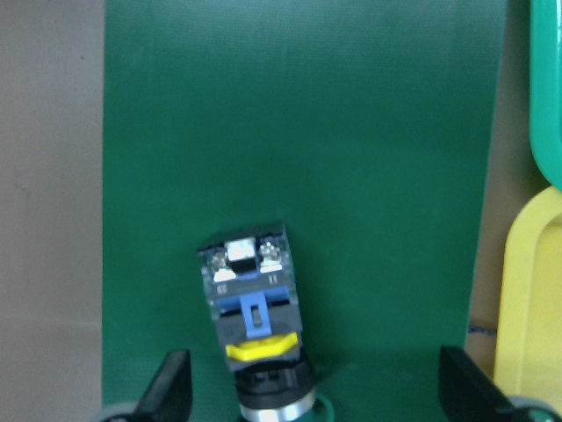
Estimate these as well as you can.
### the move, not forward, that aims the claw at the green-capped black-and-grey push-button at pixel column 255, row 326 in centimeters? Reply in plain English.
2.1 centimeters to the left and 2.3 centimeters up should do it.

